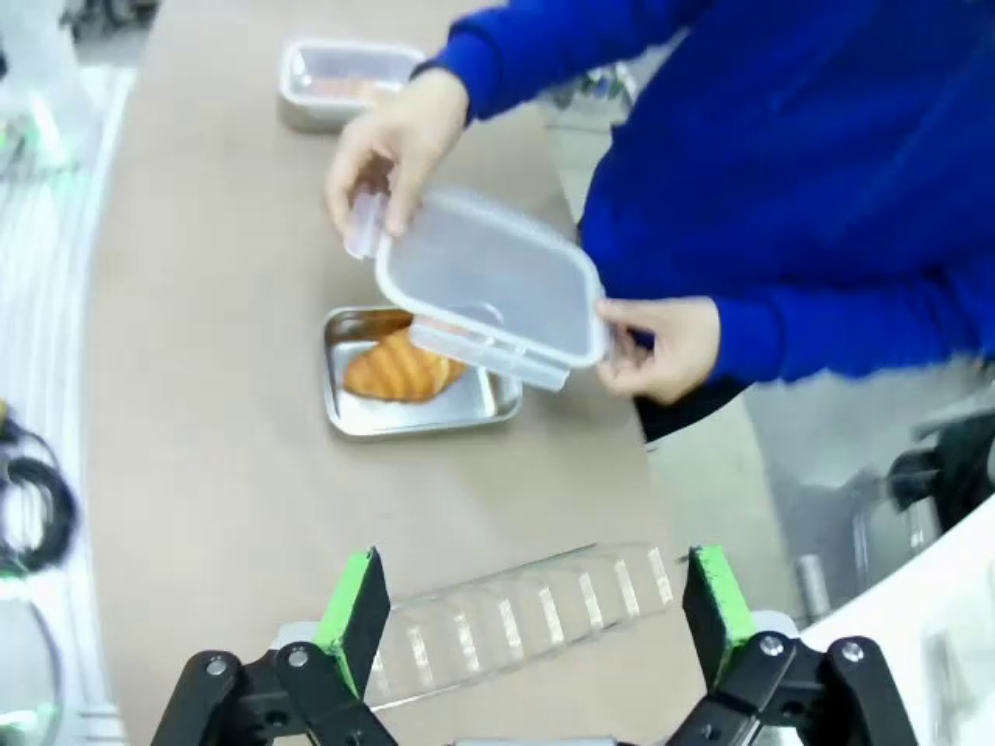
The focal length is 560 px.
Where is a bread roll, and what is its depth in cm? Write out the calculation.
Position in the image: (397, 372)
Edges: (364, 352), (434, 395)
Size in the image = sqrt((434 - 364)^2 + (395 - 352)^2) = 82 px
Real size ≈ 8.0 cm
Distance = focal length * real size / size in the image = 560 * 8.0 / 82 = 54.6 cm
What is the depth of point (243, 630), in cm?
43.1
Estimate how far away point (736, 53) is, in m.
0.405
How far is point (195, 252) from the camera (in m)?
0.542
